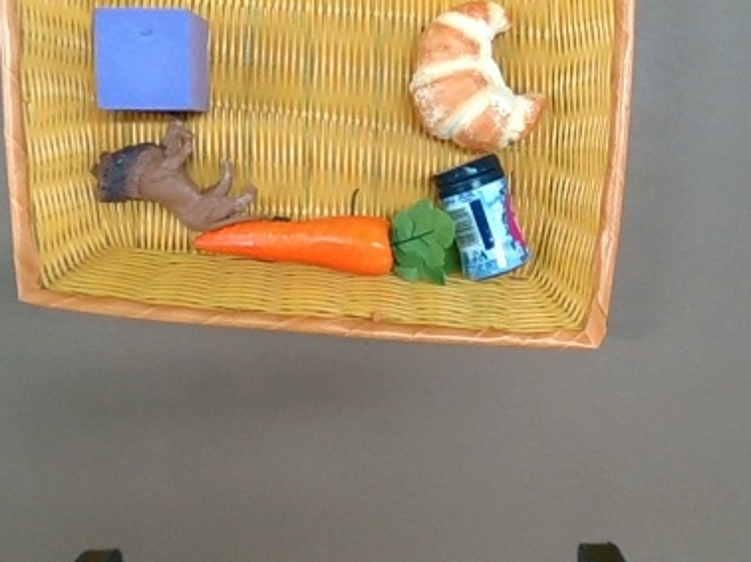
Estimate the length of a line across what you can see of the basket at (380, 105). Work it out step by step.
Actual span ≈ 39.6 cm
Opposite edges: (2, 77), (628, 124)
Apparent span = sqrt((628 - 2)^2 + (124 - 77)^2) = 628 px
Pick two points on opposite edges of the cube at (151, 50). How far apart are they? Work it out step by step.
Actual span ≈ 6.3 cm
Opposite edges: (151, 8), (151, 110)
Apparent span = 110 - 8 = 102 px
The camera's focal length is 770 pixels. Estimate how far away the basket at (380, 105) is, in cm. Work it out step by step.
Depth = focal length * actual span / apparent span = 770 * 39.6 / 628 = 48.6 cm
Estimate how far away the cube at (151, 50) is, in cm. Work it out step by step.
Depth = focal length * actual span / apparent span = 770 * 6.3 / 102 = 47.6 cm
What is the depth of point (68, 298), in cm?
50.8
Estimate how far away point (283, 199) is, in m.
0.557
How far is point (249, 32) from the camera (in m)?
0.538
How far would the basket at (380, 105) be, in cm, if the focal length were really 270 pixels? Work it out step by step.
Depth = focal length * actual span / apparent span = 270 * 39.6 / 628 = 17.0 cm
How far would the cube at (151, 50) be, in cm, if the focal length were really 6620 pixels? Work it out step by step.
Depth = focal length * actual span / apparent span = 6620 * 6.3 / 102 = 408.9 cm
